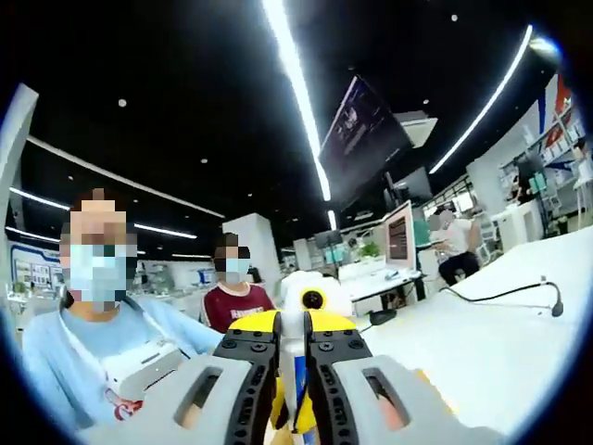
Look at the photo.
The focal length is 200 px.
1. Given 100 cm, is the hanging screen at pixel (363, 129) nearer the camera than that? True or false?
true
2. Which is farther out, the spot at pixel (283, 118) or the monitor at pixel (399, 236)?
spot at pixel (283, 118)
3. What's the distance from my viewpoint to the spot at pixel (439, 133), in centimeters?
288.4
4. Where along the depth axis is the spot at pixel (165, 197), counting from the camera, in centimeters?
335.2
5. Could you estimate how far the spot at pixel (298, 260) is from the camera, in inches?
227.2
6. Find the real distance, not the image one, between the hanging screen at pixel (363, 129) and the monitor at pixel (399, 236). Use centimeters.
43.2
